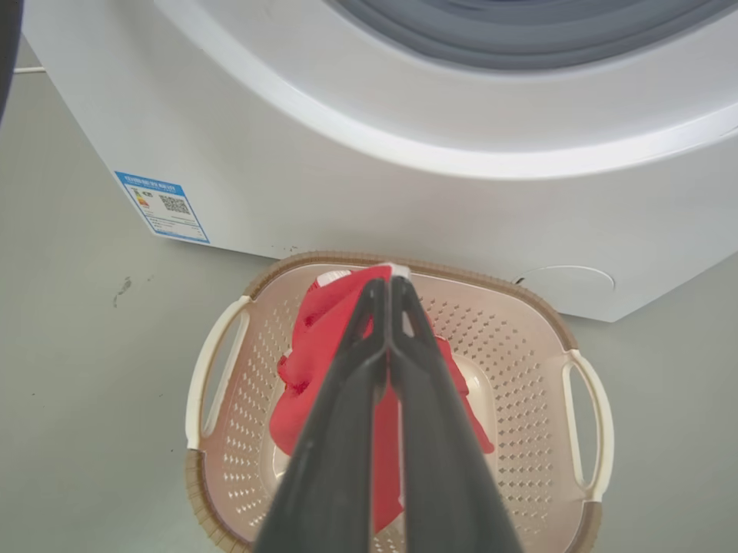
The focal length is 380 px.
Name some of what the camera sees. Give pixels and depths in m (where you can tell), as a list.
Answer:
- red clothes (316,361)
- washer (369,200): 0.350 m
- basket (446,274): 0.356 m

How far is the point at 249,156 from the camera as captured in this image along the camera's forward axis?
1.086 ft

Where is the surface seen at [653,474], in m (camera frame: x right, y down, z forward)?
(0.333, 0.234, 0.415)

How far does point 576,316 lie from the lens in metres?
0.50

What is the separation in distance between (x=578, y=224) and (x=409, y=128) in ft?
0.57

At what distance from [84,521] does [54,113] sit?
0.60 meters

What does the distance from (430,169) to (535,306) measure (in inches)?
6.46

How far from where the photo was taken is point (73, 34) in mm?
260

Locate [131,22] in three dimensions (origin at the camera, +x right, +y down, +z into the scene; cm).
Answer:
(-15.4, -16.5, 24.4)

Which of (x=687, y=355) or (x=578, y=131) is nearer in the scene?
(x=578, y=131)

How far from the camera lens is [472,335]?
408mm

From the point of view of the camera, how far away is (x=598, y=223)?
318mm

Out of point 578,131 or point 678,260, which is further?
point 678,260

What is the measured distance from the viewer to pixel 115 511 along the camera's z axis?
0.38 metres

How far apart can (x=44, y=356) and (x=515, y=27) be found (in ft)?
1.85

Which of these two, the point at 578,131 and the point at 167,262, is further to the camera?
the point at 167,262

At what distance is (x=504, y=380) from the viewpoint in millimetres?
408

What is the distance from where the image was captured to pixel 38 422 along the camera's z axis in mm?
412
